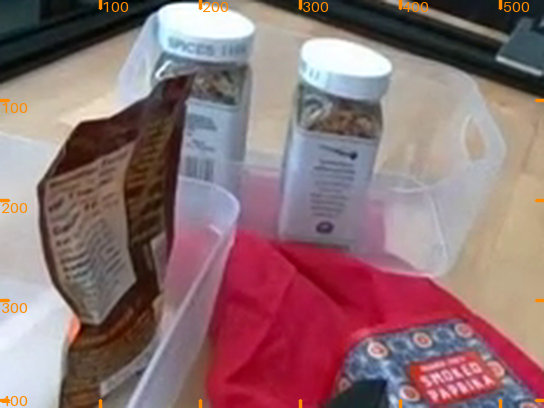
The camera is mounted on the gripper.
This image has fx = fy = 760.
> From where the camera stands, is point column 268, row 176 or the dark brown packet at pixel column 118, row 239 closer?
dark brown packet at pixel column 118, row 239
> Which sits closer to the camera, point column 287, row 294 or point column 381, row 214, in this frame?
point column 287, row 294
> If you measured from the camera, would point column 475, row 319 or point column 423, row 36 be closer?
point column 475, row 319
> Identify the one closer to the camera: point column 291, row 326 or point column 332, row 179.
point column 291, row 326
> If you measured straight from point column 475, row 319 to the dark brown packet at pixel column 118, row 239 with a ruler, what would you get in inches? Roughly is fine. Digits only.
8
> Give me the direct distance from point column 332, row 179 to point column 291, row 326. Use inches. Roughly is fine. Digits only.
4
